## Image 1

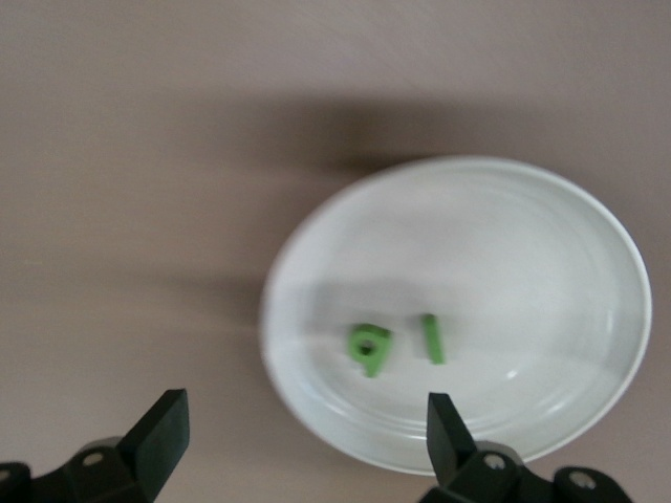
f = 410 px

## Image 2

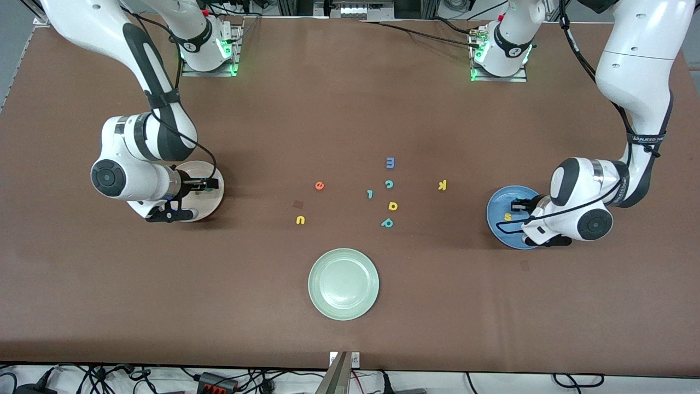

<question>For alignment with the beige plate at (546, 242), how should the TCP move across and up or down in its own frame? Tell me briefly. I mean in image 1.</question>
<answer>Shift 118 mm to the right and 60 mm up.</answer>
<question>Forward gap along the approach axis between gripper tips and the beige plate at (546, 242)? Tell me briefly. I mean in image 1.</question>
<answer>Roughly 49 mm ahead of the tips.</answer>
